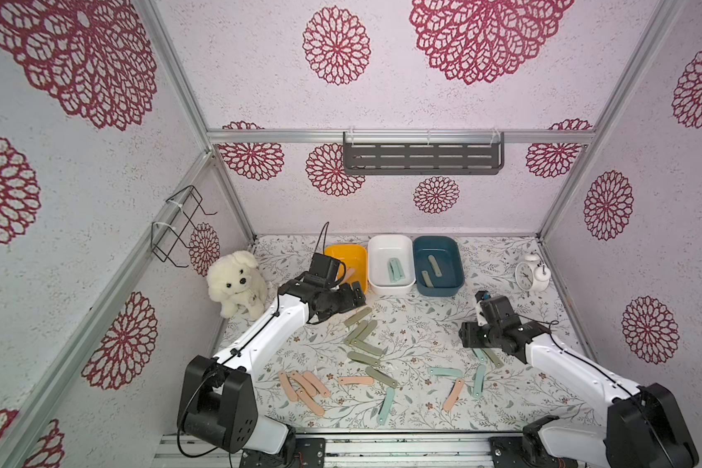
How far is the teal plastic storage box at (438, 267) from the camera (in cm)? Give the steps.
Physical size ≈ 23.3 cm
Edge pixels: (438, 236), (438, 298)
Apparent size = 298 − 236 = 62 px
Focal length ≈ 310 px
Depth = focal length × physical size / apparent size = 310 × 23.3 / 62 = 116.5 cm
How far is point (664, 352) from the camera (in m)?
0.748
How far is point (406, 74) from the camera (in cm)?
82.8
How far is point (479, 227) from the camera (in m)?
1.272
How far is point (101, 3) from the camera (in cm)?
61.2
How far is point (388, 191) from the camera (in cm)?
113.1
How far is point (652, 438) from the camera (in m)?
0.412
